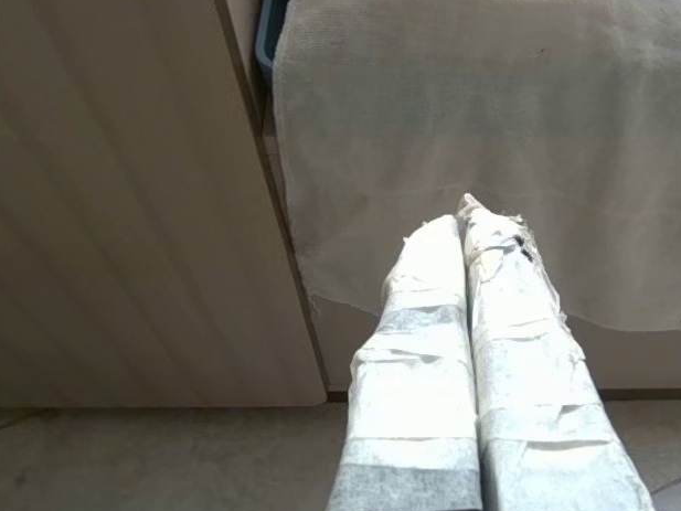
At what distance from the camera does the spot at pixel (170, 46) appear? No need to be exact.
The spot at pixel (170, 46) sits about 33 cm away.
What's nearer the camera in this picture, the spot at pixel (339, 145) or the spot at pixel (89, 259)?
The spot at pixel (339, 145), by the look of it.
Range to the spot at pixel (647, 71)? No need to be exact.
Roughly 34 cm from the viewpoint.
distance from camera to the spot at pixel (556, 49)? No need to be exact.
Roughly 33 cm.
How far off is the spot at pixel (647, 71) from the spot at pixel (339, 145)? No need to be exact.
~16 cm
What distance separates the spot at pixel (274, 67) from the camera? No need to be exact.
Around 36 cm.
Tell me the distance between the camera and the spot at pixel (65, 44). No need to be exact.
Around 33 cm.
